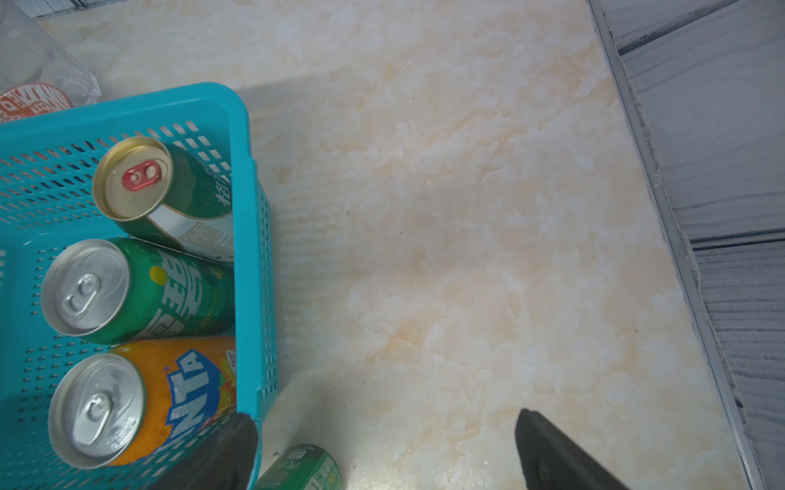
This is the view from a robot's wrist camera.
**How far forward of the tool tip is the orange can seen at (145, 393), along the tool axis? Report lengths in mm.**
I'd say 40mm.

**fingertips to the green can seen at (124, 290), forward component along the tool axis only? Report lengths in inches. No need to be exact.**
About 3in.

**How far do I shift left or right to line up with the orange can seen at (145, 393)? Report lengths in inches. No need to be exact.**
5in left, approximately.

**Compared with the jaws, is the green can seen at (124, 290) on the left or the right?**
Going by the photo, left.

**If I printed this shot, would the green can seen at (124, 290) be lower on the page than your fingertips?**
No.

